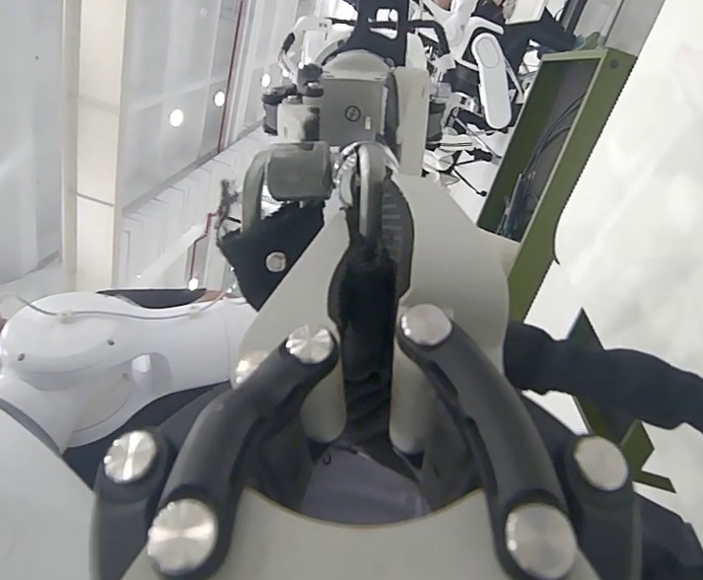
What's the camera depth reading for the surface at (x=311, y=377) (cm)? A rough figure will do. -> 9 centimeters.
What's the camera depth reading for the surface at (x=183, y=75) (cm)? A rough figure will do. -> 500 centimeters.
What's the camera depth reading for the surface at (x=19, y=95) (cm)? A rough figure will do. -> 348 centimeters.
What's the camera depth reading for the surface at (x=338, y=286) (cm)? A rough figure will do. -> 11 centimeters.
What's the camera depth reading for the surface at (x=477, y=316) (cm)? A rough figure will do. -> 10 centimeters.
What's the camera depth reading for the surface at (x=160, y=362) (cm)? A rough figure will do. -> 48 centimeters.
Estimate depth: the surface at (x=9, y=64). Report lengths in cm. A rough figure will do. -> 330 centimeters.
